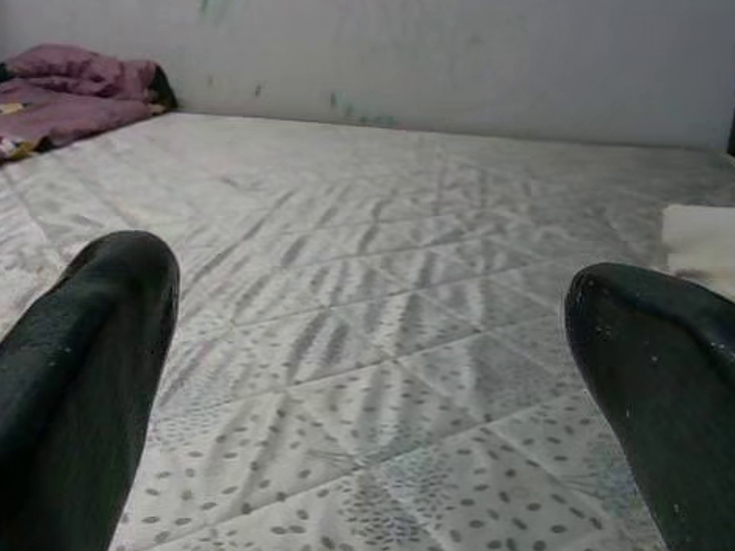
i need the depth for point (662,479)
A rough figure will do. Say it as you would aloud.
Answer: eight centimetres
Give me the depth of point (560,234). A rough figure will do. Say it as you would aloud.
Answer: eighty-three centimetres
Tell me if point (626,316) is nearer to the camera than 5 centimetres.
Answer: no
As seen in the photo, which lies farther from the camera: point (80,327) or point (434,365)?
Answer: point (434,365)
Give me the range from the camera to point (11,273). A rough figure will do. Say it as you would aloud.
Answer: sixty-three centimetres
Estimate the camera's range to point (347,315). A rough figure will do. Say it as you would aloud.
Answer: fifty-eight centimetres
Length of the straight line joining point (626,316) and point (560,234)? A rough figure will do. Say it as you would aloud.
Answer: seventy-seven centimetres
